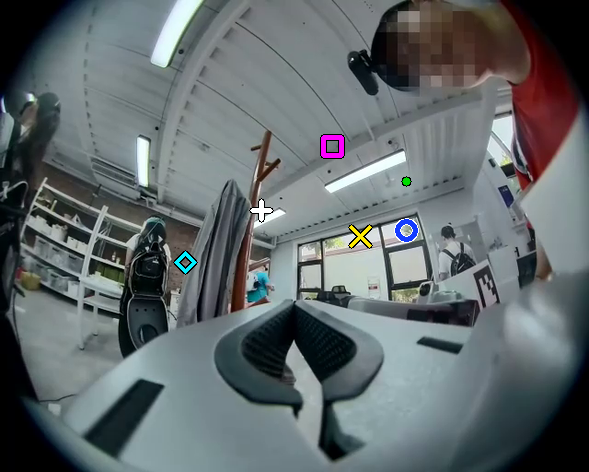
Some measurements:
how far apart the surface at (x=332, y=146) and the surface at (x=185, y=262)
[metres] Approx. 3.96 meters
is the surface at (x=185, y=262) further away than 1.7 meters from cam Yes
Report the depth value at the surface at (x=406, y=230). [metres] Approx. 2.75 meters
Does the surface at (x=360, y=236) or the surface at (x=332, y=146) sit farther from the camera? The surface at (x=360, y=236)
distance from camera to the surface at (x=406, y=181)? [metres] Approx. 2.15 meters
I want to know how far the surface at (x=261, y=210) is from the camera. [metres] Approx. 3.35 meters
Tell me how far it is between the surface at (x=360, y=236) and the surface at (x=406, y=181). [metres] Approx. 1.77 meters
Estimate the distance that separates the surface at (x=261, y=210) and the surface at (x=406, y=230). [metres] Approx. 3.51 meters
